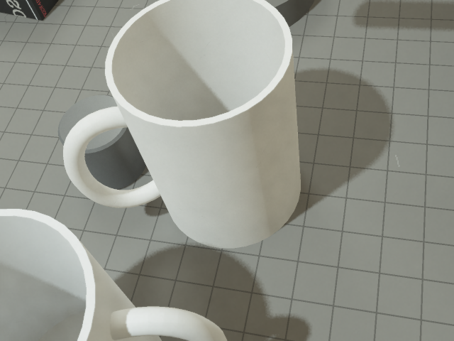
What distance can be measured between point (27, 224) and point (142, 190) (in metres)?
0.095

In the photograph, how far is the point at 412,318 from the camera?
0.890ft

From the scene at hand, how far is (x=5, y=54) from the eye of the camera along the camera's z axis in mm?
425

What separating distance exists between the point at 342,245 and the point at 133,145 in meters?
0.133

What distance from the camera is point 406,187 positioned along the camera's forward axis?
31.1cm

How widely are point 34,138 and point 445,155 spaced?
0.265 metres

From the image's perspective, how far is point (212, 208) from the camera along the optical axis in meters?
0.269

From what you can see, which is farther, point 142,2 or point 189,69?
point 142,2

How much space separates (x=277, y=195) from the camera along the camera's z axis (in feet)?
0.917

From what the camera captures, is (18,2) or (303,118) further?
(18,2)

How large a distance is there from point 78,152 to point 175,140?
0.055m

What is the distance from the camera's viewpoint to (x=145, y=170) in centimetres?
34.4

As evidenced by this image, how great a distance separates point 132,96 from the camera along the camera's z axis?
0.266 m

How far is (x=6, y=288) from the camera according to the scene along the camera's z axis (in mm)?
247

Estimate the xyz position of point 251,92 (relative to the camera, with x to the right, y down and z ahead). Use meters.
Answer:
(0.014, -0.044, 0.309)

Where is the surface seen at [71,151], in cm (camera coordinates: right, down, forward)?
(-7.1, -0.9, 25.0)

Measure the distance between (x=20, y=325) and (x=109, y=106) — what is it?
0.423 feet

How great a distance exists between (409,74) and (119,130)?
0.190m

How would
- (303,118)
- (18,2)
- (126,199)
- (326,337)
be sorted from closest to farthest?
(326,337)
(126,199)
(303,118)
(18,2)

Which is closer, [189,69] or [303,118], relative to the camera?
[189,69]

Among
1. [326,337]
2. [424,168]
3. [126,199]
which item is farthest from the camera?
[424,168]

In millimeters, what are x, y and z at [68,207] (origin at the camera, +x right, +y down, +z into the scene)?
(-98, 23, 338)

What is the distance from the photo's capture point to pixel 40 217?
7.98 inches
